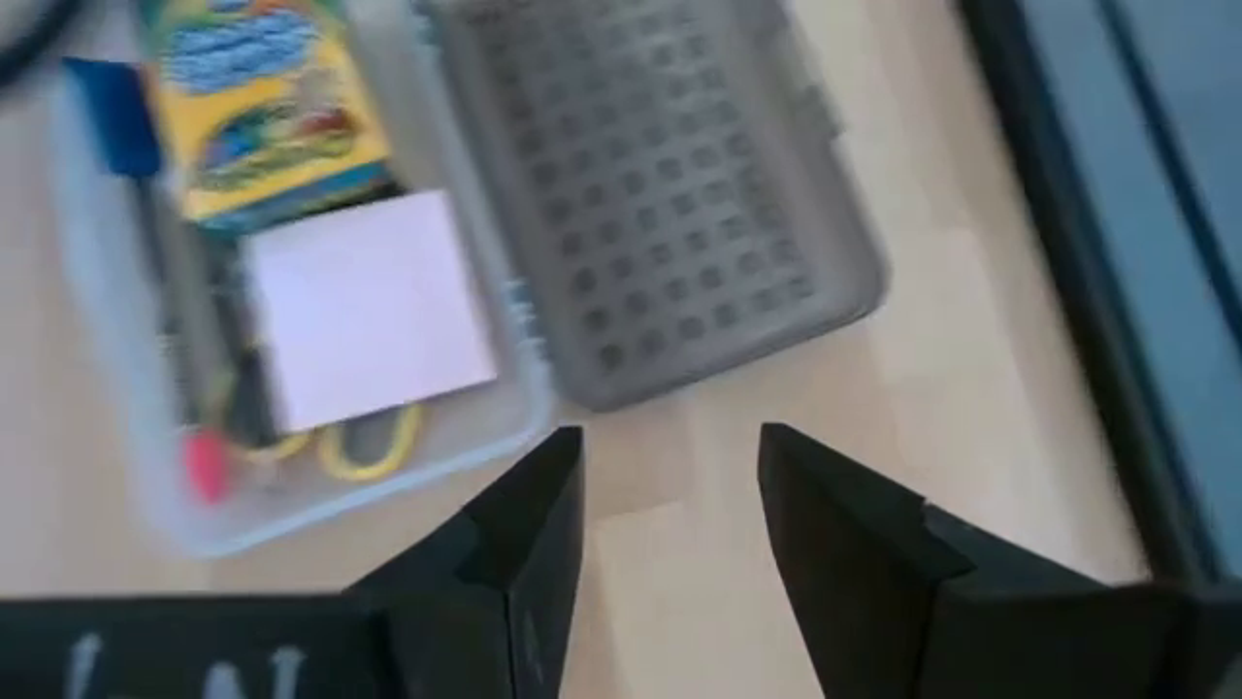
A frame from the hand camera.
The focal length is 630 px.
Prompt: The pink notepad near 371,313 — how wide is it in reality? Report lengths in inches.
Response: Approx. 3.3 inches

